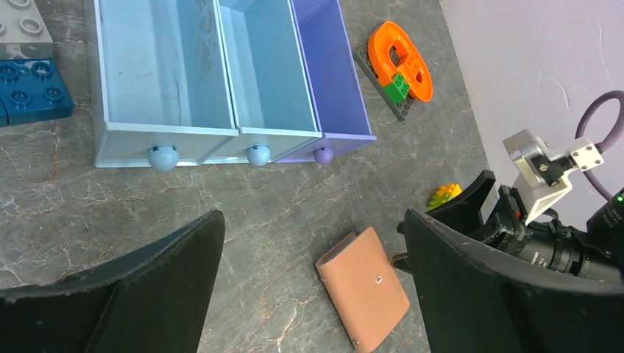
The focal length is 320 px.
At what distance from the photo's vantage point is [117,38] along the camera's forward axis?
0.796 feet

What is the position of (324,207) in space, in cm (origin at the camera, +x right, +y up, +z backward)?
(0.8, -3.2, -34.8)

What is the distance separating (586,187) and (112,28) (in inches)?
31.15

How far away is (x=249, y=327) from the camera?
0.260 m

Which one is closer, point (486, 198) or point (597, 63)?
point (486, 198)

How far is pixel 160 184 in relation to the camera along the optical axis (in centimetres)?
24.2

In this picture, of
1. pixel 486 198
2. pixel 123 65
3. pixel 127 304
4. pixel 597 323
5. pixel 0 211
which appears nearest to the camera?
pixel 597 323

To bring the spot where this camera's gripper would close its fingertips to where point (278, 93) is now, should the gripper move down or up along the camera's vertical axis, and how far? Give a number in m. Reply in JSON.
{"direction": "up", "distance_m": 0.096}

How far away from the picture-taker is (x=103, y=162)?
0.700 ft

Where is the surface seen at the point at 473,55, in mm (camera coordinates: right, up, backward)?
(373, 291, -754)

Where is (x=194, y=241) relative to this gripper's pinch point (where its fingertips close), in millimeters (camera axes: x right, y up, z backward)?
(-42, -4, 36)

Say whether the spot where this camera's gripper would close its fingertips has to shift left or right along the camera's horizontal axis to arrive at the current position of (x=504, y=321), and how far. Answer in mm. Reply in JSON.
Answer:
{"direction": "right", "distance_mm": 44}

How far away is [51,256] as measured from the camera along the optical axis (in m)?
0.191

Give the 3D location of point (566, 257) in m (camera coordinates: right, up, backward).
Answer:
(0.222, -0.072, -0.280)

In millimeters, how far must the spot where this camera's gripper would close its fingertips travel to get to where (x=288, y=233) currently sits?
165

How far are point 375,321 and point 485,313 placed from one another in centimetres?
26.9

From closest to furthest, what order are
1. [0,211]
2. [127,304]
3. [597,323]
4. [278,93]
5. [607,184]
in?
[597,323] → [127,304] → [0,211] → [278,93] → [607,184]

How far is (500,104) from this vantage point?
0.717 m

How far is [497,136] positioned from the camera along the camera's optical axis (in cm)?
72.8

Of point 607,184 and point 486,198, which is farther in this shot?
point 607,184

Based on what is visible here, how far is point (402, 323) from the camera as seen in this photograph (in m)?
0.384

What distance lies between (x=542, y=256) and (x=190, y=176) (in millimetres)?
315

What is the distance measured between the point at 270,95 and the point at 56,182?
179 mm

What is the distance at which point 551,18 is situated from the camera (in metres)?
0.645

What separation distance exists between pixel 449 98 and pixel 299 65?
0.486 m

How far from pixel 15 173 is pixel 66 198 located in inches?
1.14
